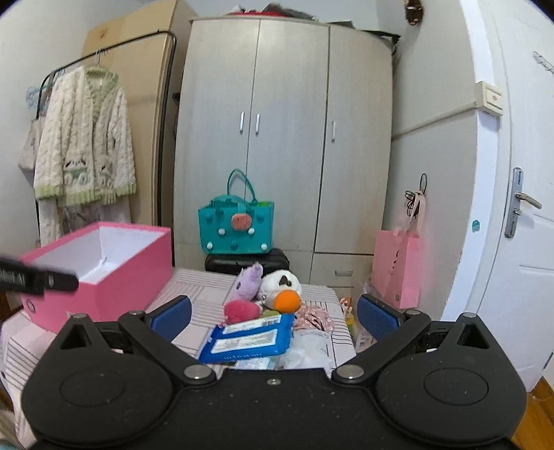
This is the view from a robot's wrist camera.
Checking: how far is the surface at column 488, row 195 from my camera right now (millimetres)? roughly 549 millimetres
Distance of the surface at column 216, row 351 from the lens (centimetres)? roughly 30.9 centimetres
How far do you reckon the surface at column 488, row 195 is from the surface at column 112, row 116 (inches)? roughly 61.3 inches
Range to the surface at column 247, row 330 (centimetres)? roughly 34.0 centimetres
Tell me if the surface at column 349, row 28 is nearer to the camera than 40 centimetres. no
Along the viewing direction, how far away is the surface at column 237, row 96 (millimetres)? roughly 1068 millimetres
